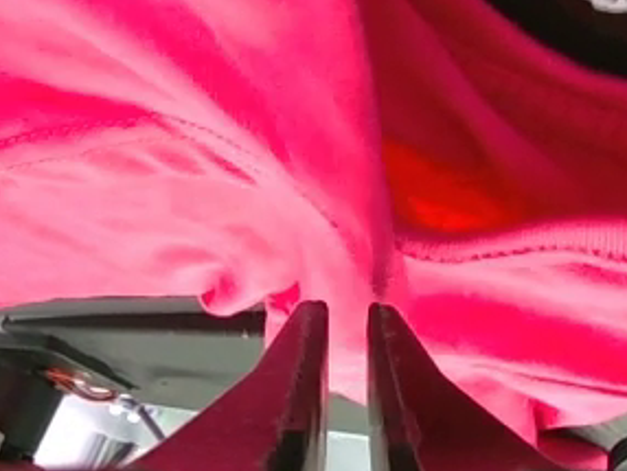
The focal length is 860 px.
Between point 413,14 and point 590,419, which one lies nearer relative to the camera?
point 413,14

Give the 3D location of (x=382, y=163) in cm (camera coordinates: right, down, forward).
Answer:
(1.2, -1.2, 14.6)

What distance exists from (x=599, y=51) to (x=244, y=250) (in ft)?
0.522

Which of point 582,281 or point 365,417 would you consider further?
point 365,417

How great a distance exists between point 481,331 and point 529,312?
0.015 m

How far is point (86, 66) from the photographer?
17.8cm

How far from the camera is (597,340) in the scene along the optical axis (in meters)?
0.219

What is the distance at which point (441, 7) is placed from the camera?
5.44 inches

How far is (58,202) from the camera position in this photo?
1.014ft

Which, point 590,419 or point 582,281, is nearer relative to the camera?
point 582,281

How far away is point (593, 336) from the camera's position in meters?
0.218

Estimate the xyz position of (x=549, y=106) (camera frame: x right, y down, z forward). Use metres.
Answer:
(0.042, -0.023, 0.149)

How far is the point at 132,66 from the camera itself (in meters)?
0.158

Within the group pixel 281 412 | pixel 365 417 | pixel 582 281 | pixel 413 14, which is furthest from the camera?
pixel 365 417

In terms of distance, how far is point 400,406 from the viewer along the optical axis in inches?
3.78

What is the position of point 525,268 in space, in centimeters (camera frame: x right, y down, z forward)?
(4.8, 0.7, 19.2)

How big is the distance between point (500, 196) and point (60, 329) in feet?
1.454

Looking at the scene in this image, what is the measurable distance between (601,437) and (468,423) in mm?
243

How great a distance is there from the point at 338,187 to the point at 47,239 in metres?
0.245

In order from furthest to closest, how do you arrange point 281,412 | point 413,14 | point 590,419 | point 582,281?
1. point 590,419
2. point 582,281
3. point 413,14
4. point 281,412

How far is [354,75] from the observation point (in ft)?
0.436

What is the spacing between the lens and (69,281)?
41.5 centimetres

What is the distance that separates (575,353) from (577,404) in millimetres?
31
